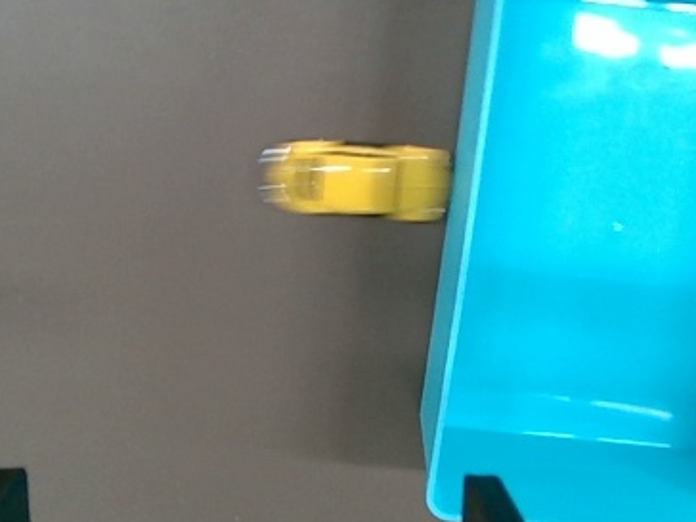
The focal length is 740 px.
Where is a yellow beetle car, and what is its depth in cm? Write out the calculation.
Pixel: (354, 178)
Edges: (352, 214), (357, 143)
Span in the image = √((357 - 352)² + (214 - 143)²) = 71 px
Physical span ≈ 4.4 cm
Distance = focal length · physical span / span in the image = 740 · 4.4 / 71 = 45.9 cm
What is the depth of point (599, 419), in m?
0.508
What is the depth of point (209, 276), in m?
0.496
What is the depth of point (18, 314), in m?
0.503
